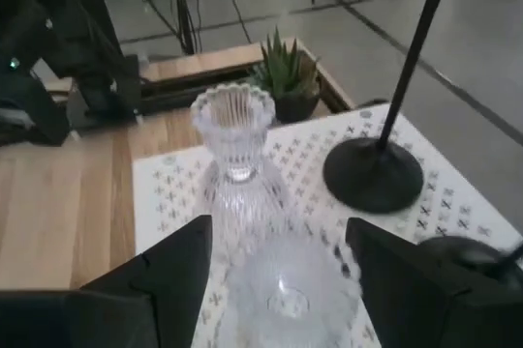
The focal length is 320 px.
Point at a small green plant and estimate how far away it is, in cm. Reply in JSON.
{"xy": [285, 73], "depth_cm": 43.1}
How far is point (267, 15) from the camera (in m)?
2.770
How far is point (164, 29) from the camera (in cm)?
273.9
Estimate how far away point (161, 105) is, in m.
0.540
